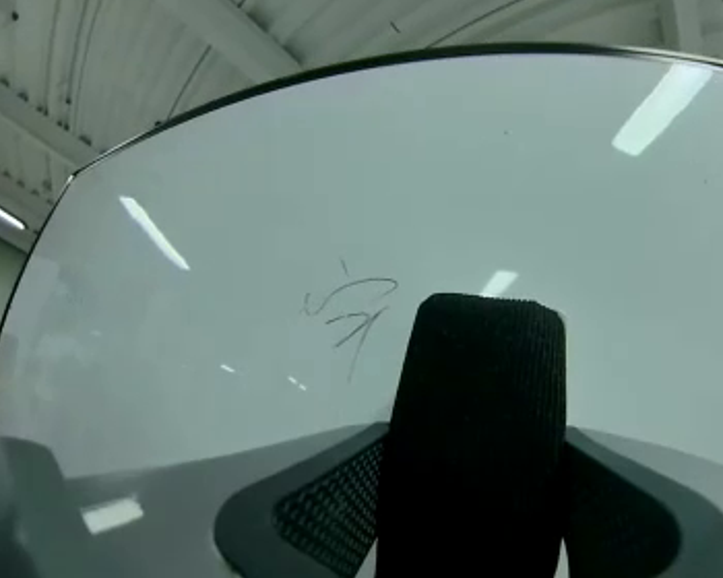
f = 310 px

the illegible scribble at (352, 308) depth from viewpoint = 0.15 m
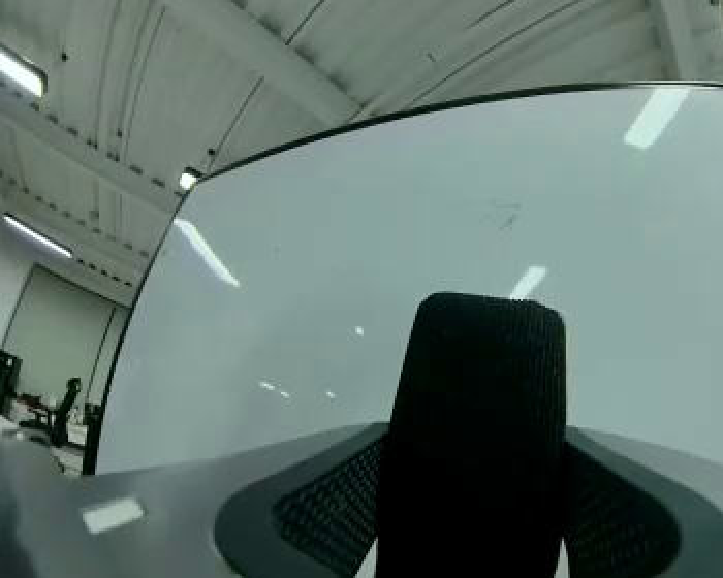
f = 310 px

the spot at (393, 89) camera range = 1.32 m
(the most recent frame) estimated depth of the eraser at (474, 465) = 0.07 m
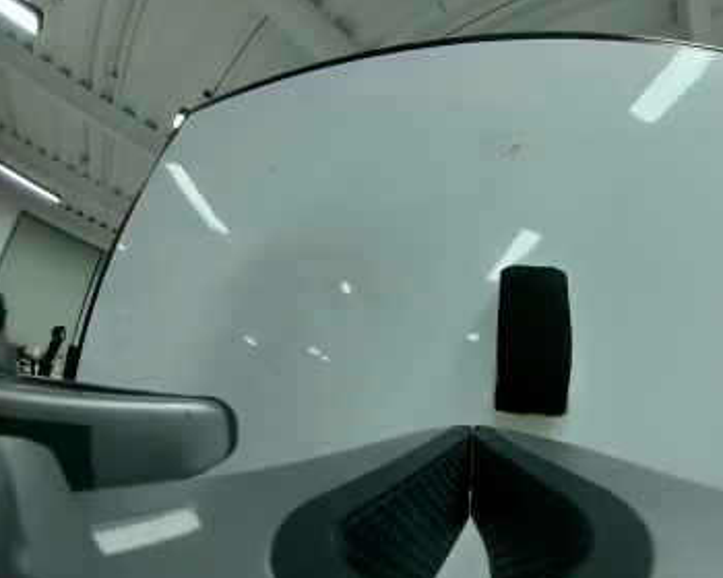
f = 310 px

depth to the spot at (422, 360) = 0.25 m
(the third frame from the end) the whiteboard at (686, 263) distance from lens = 0.09 m
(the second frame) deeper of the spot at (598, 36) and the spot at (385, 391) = The spot at (598, 36)
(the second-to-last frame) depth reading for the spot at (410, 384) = 0.09 m
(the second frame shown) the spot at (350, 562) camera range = 0.07 m
